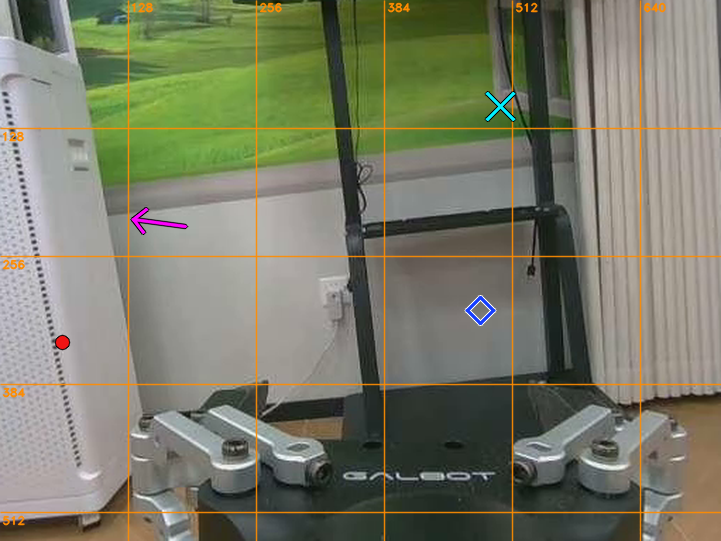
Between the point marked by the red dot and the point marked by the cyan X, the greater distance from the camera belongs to the point marked by the cyan X.
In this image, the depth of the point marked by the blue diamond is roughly 1.64 m.
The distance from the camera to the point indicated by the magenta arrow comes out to 1.64 m.
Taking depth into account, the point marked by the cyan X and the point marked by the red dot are 1.24 m apart.
